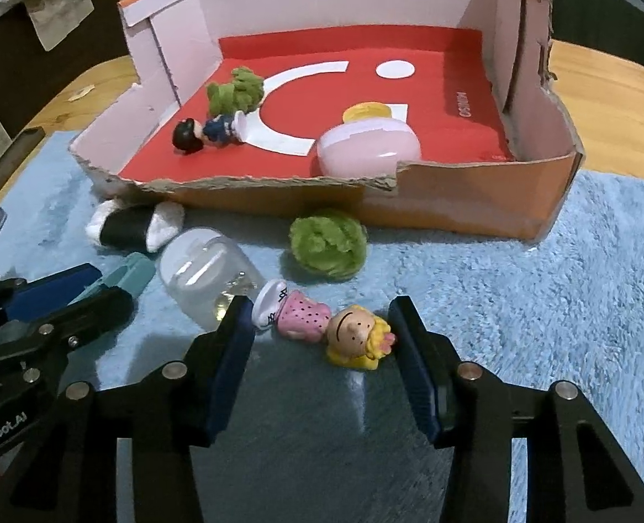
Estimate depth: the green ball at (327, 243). 12.9 centimetres from the camera.
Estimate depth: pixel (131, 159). 21.6 centimetres from the camera.
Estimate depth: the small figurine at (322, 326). 12.0 centimetres from the camera.
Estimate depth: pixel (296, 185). 12.3 centimetres from the camera.
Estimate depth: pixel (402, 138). 15.2 centimetres from the camera.
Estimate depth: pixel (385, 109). 19.0 centimetres from the camera.
